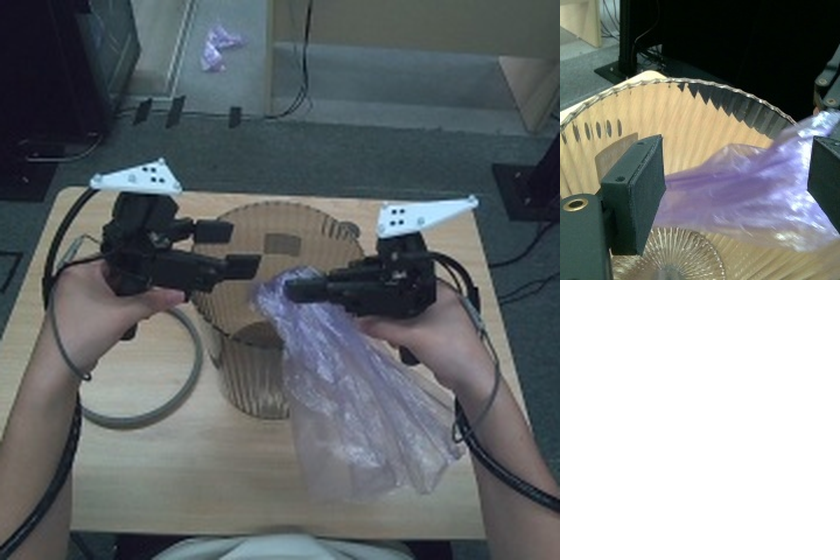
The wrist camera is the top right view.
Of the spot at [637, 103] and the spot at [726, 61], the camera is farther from the spot at [726, 61].
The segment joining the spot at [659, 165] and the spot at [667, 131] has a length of 16.4 cm.
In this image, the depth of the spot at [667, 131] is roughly 25.6 cm.
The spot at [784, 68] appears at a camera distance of 117.6 cm.
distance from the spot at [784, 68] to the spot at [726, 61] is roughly 33.3 cm
